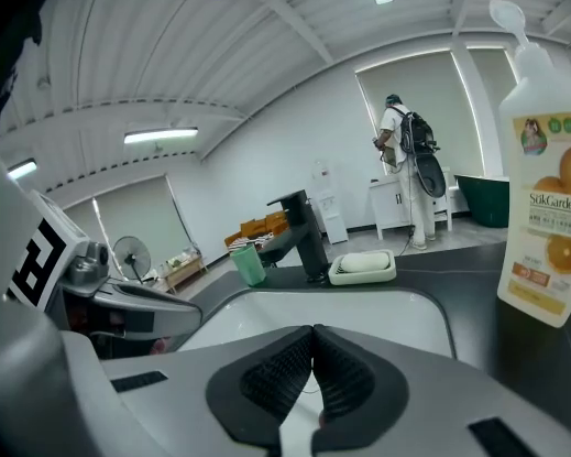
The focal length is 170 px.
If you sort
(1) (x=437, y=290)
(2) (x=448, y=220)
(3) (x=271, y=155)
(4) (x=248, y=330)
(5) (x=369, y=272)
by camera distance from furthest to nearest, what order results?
(3) (x=271, y=155) → (2) (x=448, y=220) → (4) (x=248, y=330) → (5) (x=369, y=272) → (1) (x=437, y=290)

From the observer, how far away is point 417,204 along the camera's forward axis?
145.7 centimetres

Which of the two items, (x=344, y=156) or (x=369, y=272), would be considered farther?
(x=344, y=156)

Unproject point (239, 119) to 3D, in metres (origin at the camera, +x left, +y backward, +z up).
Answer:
(0.989, -3.131, 2.217)

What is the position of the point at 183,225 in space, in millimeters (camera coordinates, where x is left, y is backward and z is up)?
(2763, -4269, 122)

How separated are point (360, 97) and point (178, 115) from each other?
2907 millimetres

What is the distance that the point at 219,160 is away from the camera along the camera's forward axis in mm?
4244

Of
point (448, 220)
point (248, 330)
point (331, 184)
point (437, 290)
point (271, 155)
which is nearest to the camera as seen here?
point (437, 290)

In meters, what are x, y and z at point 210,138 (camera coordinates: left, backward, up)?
(1.942, -3.945, 2.293)

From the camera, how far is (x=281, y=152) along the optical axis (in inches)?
127.16

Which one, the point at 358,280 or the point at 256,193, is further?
the point at 256,193

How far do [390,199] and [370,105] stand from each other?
1.624 meters

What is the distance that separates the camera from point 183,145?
147.82 inches

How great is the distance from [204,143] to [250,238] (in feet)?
9.362

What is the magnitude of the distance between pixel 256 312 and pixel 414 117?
2017 millimetres

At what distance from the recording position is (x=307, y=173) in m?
3.081

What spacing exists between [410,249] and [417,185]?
0.755 meters

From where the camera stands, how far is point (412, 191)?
1454mm

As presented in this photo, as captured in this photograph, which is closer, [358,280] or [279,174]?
[358,280]

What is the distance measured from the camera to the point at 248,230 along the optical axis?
423.2cm

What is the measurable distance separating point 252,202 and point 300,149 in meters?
1.743

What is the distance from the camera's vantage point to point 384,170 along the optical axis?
2.317 meters

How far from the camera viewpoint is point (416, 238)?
1.527m
